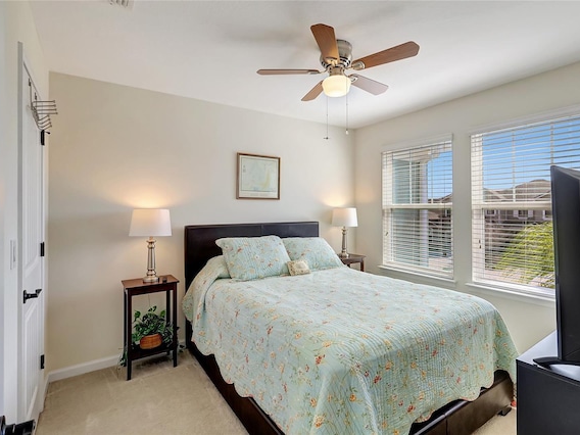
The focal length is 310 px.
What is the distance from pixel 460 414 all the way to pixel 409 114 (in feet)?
10.3

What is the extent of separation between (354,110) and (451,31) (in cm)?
167

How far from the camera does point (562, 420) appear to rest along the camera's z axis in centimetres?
100

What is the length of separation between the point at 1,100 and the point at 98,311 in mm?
2581

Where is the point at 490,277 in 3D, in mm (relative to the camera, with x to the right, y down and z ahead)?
(2000, 595, 3007)

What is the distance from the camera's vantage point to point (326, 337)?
1.54 metres

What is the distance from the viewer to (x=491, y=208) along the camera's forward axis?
297 cm

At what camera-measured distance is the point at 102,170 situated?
281 cm

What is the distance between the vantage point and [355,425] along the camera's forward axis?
1.30 meters

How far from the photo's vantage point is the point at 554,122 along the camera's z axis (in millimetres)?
2535

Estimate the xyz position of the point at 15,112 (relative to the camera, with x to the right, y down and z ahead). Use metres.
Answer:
(-1.23, -0.47, 1.41)

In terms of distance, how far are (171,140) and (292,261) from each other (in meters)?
1.73

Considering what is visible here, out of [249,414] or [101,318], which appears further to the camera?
[101,318]

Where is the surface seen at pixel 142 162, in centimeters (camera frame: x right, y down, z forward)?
(-141, -52, 298)

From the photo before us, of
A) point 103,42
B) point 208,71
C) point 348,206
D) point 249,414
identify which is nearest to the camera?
point 249,414

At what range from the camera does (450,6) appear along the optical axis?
5.85 ft

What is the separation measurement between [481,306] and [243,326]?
1587mm

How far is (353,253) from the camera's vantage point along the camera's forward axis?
4475 mm

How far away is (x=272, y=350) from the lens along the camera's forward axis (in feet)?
5.57

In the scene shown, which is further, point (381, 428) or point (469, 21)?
point (469, 21)

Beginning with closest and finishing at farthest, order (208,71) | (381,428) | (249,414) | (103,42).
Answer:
(381,428) < (249,414) < (103,42) < (208,71)

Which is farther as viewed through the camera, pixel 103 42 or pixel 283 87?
pixel 283 87

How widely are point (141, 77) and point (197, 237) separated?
1.55 meters
